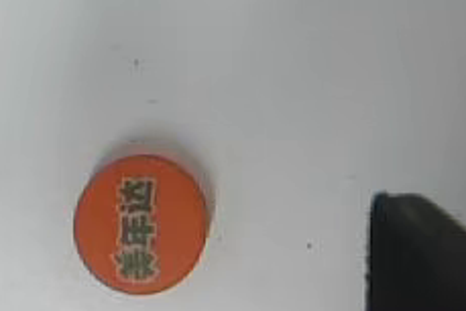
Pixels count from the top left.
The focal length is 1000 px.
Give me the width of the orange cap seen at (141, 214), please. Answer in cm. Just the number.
2.7

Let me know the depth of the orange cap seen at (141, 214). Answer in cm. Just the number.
20.2

